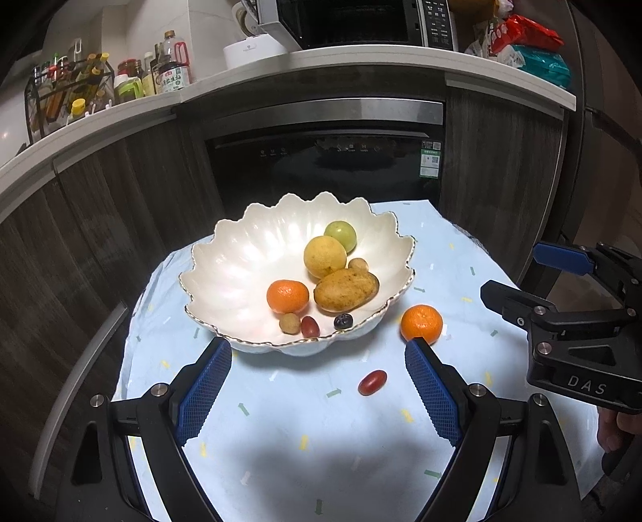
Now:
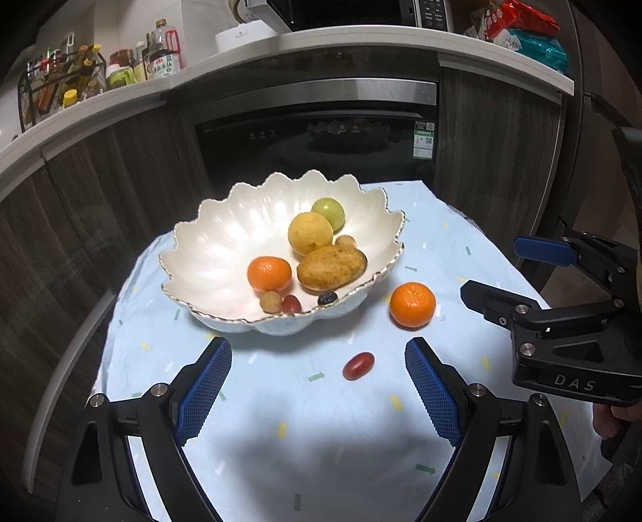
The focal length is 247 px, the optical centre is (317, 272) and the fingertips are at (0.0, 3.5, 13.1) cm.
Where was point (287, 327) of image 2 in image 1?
[310, 350]
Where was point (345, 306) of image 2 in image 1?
[363, 330]
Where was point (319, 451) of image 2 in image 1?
[337, 461]
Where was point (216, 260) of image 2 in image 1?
[233, 281]
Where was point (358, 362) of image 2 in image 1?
[372, 379]
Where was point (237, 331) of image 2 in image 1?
[260, 352]
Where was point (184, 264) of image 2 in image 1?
[204, 285]
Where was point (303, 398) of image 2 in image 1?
[323, 413]
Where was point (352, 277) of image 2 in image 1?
[365, 299]
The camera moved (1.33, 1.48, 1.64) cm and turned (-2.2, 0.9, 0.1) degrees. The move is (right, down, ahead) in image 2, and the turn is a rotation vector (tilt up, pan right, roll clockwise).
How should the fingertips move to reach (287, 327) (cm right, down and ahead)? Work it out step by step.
In image 1: (310, 350)
Lens distortion: small
With the camera's turn undone = (310, 350) rotated by (2.2, -0.9, -0.1) degrees = (306, 340)
Disparity in x = 306 - 287 = 19 px
Pixels from centre = 306 - 317 = -11 px
Depth = (focal length * move right - pixels from centre * move ahead) / disparity = (247 * 1.33 - (-11) * 1.64) / 19 = (328.51 - (-18.04)) / 19 = 346.55 / 19 = 18.2 cm
Right of the camera = (x - centre x) * depth / focal length = (287 - 317) * 18.2 / 247 = -2.2 cm
Down from the camera = (y - centre y) * depth / focal length = (327 - 272) * 18.2 / 247 = 4.1 cm
Offset = (right, down, depth) - fingertips = (-2.2, 4.1, 18.2) - (0.0, 3.5, 13.1) = (-2.2, 0.6, 5.1) cm
Between the fingers? no
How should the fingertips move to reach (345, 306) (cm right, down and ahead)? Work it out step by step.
In image 1: (363, 330)
Lens distortion: small
With the camera's turn undone = (363, 330) rotated by (2.2, -0.9, -0.1) degrees = (359, 320)
Disparity in x = 359 - 345 = 14 px
Pixels from centre = 359 - 317 = 42 px
Depth = (focal length * move right - pixels from centre * move ahead) / disparity = (247 * 1.33 - 42 * 1.64) / 14 = (328.51 - 68.88) / 14 = 259.63 / 14 = 18.5 cm
Right of the camera = (x - centre x) * depth / focal length = (345 - 317) * 18.5 / 247 = 2.1 cm
Down from the camera = (y - centre y) * depth / focal length = (306 - 272) * 18.5 / 247 = 2.5 cm
Offset = (right, down, depth) - fingertips = (2.1, 2.5, 18.5) - (0.0, 3.5, 13.1) = (2.1, -1.0, 5.4) cm
Between the fingers? no
